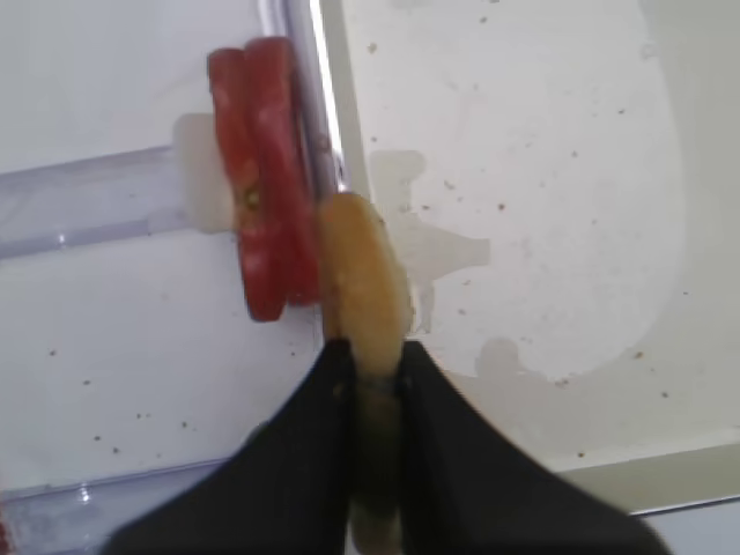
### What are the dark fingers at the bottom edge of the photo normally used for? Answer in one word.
Gripping

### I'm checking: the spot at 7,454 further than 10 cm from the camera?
Yes.

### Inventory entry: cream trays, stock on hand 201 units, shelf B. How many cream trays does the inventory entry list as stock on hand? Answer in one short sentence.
The entry lists 201 units on hand.

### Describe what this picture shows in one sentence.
A blurry close-up from above shows dark gripper fingers at a tan-orange elongated item, with red strip-like pieces to its left and a pale speckled surface with a raised cream edge to its right.

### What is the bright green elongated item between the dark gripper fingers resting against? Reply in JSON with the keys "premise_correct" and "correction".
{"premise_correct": false, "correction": "The elongated item at the gripper fingers is tan-orange, not bright green."}

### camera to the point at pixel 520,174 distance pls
Approximately 23.2 cm.

